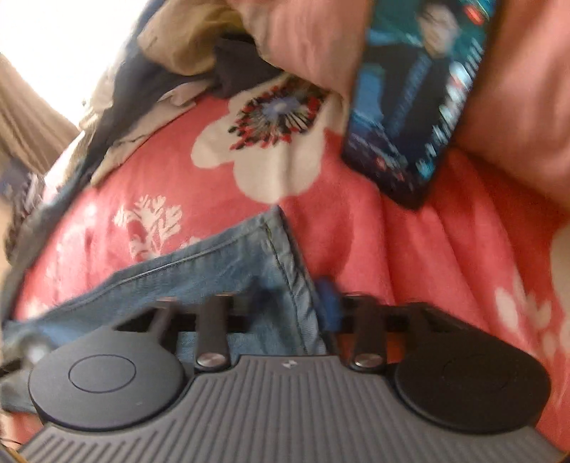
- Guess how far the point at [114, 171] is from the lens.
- 32.3 cm
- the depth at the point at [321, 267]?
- 15.0 cm
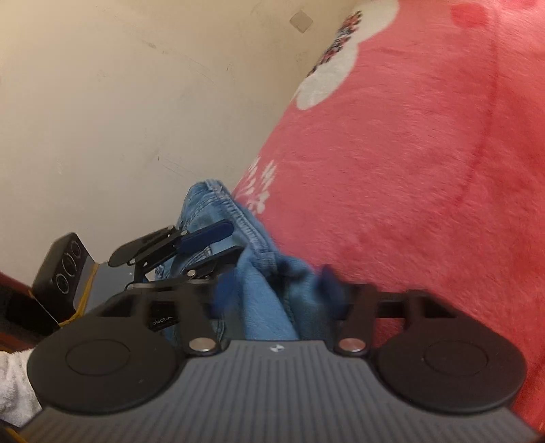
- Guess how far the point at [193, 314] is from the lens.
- 7.4 cm
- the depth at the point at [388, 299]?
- 8.4 cm
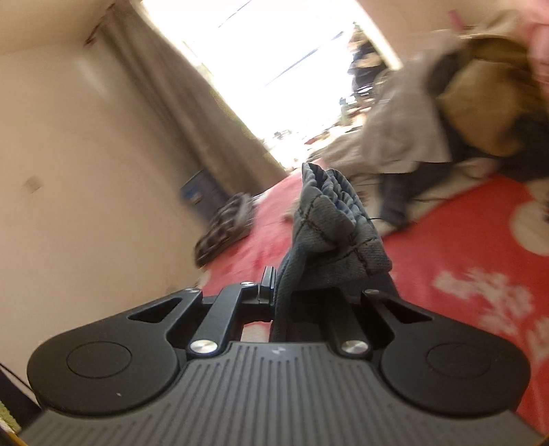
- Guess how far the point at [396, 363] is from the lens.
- 5.2 cm
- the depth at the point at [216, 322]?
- 7.2 cm
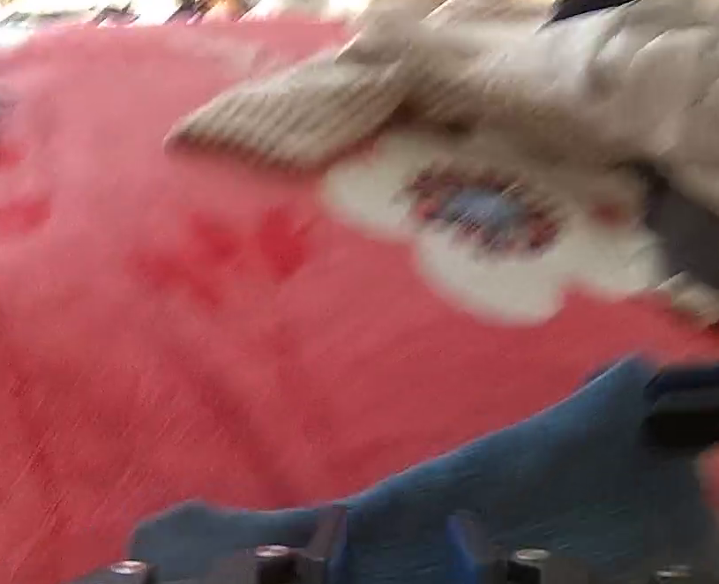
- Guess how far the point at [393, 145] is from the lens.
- 54.8 cm
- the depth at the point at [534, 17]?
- 70.1 cm
